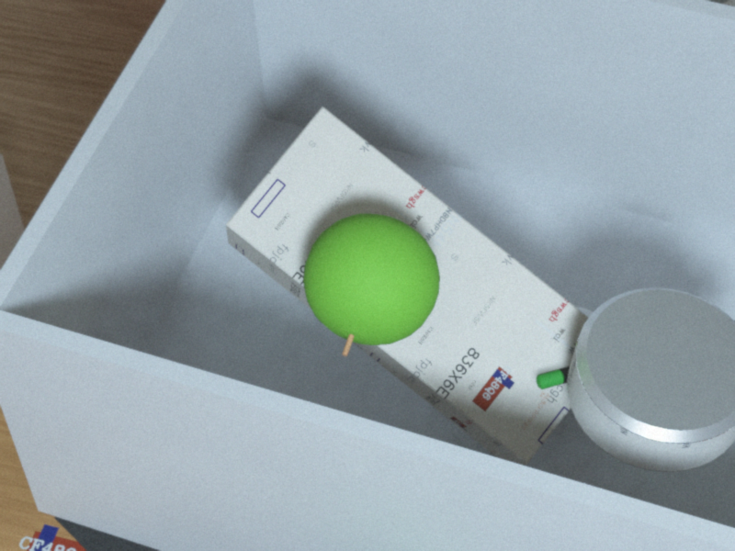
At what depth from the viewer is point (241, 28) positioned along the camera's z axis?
40.33 inches

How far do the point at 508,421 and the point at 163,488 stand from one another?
16.9cm

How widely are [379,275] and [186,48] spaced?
20.4 centimetres

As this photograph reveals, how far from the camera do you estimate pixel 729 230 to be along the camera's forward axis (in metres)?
1.04

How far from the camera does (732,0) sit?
0.97m

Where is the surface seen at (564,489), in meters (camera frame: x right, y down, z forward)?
(0.081, 0.088, 0.754)

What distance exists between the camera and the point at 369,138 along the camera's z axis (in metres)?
1.09

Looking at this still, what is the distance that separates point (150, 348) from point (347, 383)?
0.368ft

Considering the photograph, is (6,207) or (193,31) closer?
(193,31)

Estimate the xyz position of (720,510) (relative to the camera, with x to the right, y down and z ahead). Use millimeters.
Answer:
(181, 120, 935)

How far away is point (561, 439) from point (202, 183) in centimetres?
24.9

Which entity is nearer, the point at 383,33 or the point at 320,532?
the point at 320,532

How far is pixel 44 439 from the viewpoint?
2.902 ft

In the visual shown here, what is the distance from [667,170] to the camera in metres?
1.02

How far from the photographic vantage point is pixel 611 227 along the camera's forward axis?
1049 millimetres

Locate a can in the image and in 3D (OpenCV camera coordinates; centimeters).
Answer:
(656, 379), at (13.2, 4.8, 83.5)

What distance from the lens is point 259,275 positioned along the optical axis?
1.04m

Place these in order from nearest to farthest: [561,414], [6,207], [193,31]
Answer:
1. [561,414]
2. [193,31]
3. [6,207]
